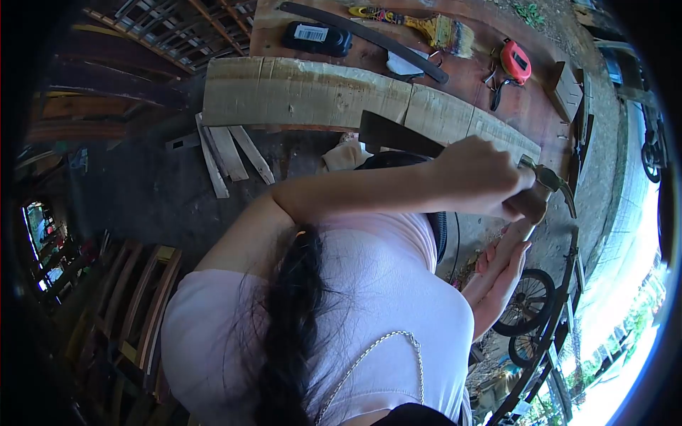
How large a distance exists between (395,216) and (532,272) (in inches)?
81.56

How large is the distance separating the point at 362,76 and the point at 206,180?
144.1 centimetres

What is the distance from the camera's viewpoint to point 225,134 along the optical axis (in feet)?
3.533

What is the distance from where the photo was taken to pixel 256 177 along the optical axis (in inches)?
51.28

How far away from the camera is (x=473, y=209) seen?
17.9 centimetres

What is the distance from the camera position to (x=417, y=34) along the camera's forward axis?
240 millimetres

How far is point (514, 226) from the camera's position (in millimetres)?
242

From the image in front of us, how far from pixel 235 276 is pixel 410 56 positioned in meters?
0.367

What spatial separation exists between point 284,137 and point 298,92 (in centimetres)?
95.5

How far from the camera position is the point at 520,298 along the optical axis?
3.927ft

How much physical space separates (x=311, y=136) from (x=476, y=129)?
3.285 feet

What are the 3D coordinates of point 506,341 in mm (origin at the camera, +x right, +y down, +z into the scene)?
(1747, 1348, 1552)

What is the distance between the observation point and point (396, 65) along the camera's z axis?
262 millimetres

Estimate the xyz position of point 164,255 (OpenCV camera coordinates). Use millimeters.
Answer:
(-1597, 345, 1422)

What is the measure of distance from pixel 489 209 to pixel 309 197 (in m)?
0.195

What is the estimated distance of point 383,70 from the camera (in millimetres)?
274

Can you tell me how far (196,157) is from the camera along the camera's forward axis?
1.214m

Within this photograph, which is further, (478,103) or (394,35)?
(478,103)

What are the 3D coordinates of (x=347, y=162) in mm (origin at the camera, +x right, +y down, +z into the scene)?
(7, -99, 391)
